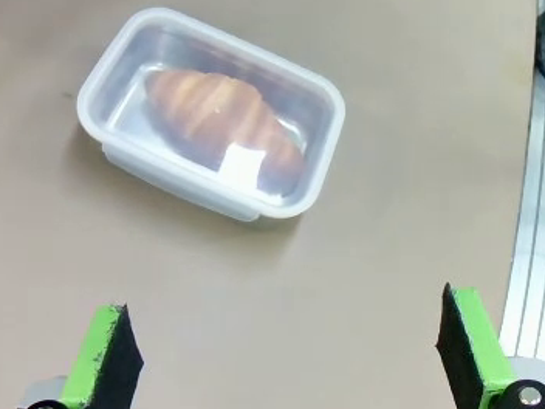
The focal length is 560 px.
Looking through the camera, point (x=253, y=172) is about 444 mm away.
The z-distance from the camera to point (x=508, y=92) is 589 mm.
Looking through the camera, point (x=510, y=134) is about 564 mm away.
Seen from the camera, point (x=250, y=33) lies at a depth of 524 mm.
